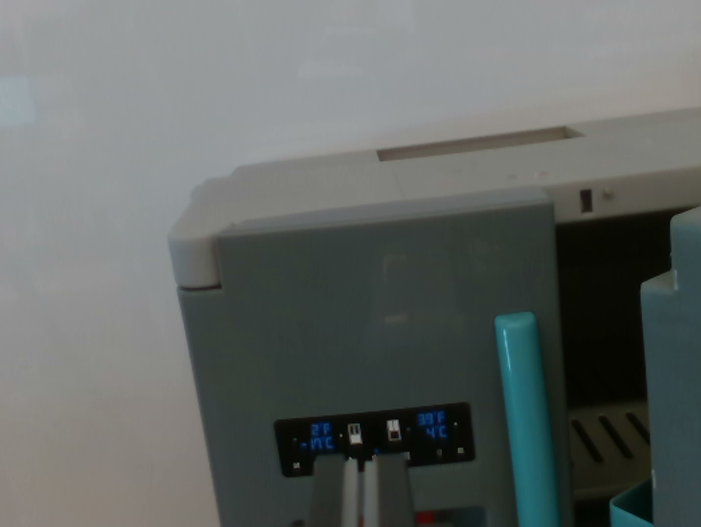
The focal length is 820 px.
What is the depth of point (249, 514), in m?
0.384
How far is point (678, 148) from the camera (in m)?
0.439
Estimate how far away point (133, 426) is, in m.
0.629
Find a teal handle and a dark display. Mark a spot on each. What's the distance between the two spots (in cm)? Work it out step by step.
Teal handle: pixel (531, 430), depth ≈ 36.4 cm
Dark display: pixel (375, 437), depth ≈ 37.8 cm
Offset across the image ≈ 6.9 cm
Depth offset = 37.8 - 36.4 = 1.4 cm
Distance = √(offset across the image² + depth offset²) = √(6.9² + 1.4²) = 7.0 cm
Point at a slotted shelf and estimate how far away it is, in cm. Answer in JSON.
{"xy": [607, 437], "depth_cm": 48.9}
